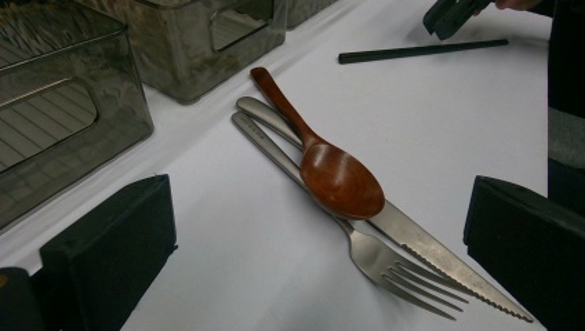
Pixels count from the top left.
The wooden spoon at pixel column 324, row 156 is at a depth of 19.3 centimetres.
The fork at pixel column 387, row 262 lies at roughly 16.8 centimetres from the camera.
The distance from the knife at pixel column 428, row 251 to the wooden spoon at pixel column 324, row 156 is 8.4 centimetres.
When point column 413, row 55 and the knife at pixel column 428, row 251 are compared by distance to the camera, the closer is the knife at pixel column 428, row 251.
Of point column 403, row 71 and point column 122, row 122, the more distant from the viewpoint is point column 403, row 71.
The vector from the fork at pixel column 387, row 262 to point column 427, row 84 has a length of 20.8 centimetres.
